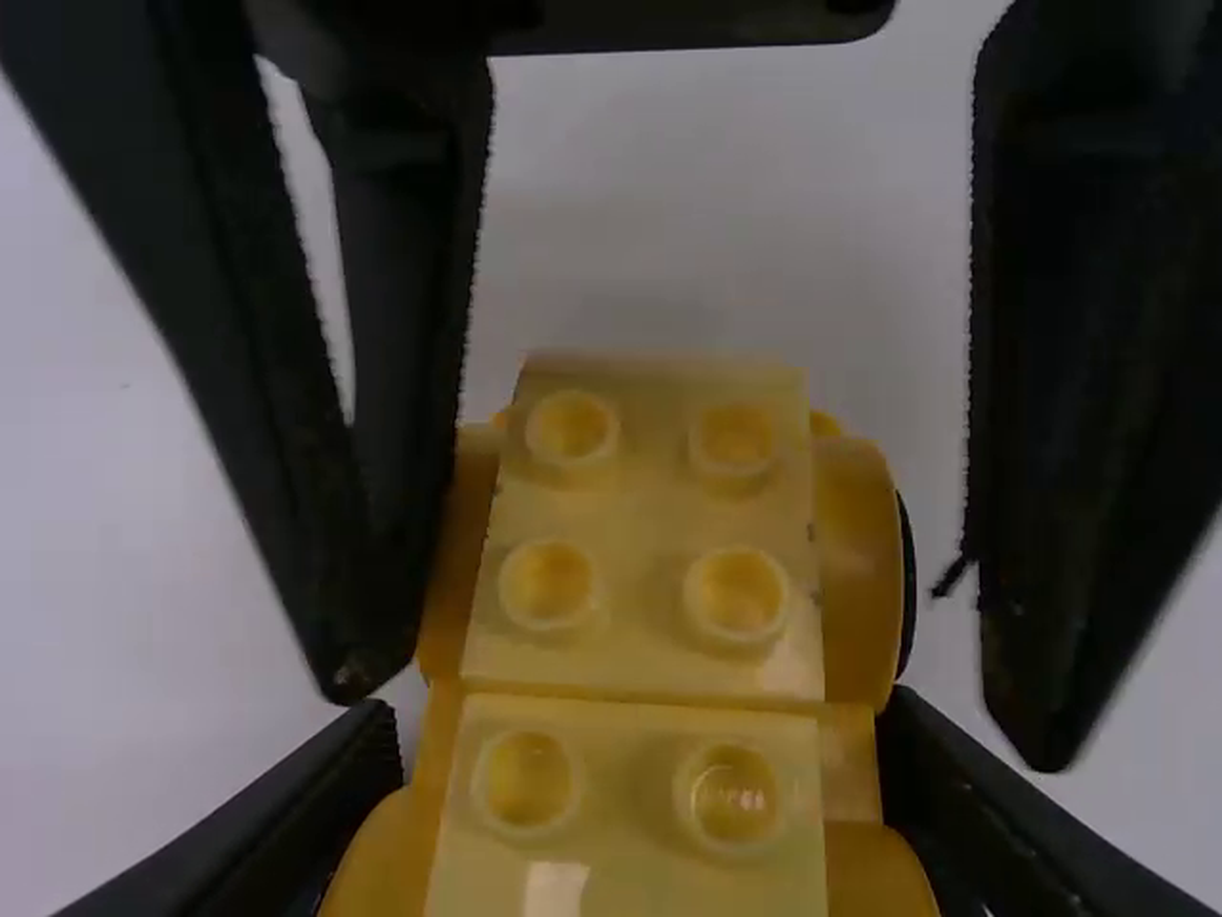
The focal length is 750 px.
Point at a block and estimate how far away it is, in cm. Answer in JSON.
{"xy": [646, 564], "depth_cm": 7.2}
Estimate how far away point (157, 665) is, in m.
0.111
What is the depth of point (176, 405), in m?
0.136
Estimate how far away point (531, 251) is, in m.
0.153
